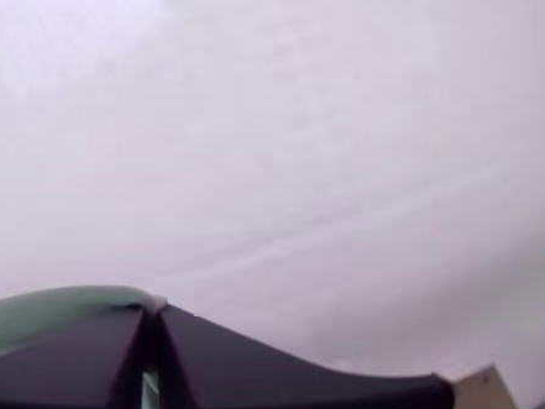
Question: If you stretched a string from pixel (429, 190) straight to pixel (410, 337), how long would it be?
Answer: 7.5 in.

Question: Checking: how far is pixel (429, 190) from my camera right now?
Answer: 16.5 in.

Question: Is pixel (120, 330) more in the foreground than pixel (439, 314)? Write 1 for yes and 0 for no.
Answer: 1

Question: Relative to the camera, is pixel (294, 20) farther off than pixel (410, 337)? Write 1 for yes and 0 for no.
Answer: 0

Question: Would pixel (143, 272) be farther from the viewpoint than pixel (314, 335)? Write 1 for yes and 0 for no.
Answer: 0

